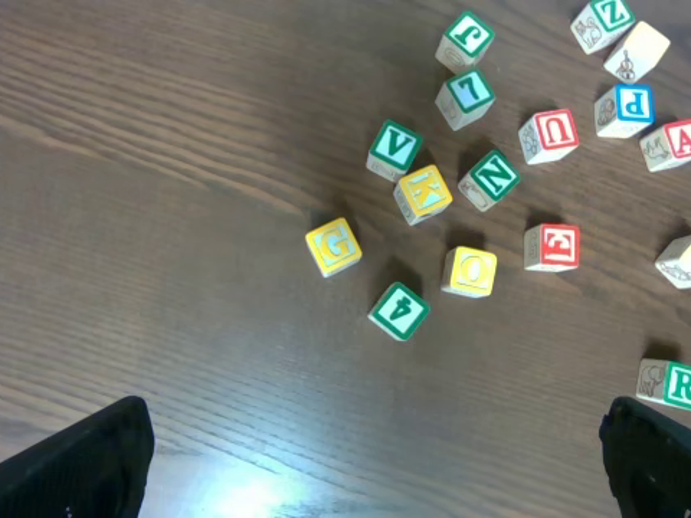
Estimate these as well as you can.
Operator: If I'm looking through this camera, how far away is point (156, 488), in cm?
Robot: 32.2 cm
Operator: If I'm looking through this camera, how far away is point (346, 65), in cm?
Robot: 37.3 cm
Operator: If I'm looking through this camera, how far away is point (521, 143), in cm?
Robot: 36.5 cm
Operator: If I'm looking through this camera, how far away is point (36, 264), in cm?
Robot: 34.1 cm
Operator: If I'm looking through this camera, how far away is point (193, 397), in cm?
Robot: 33.1 cm
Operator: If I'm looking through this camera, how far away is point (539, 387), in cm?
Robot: 34.1 cm
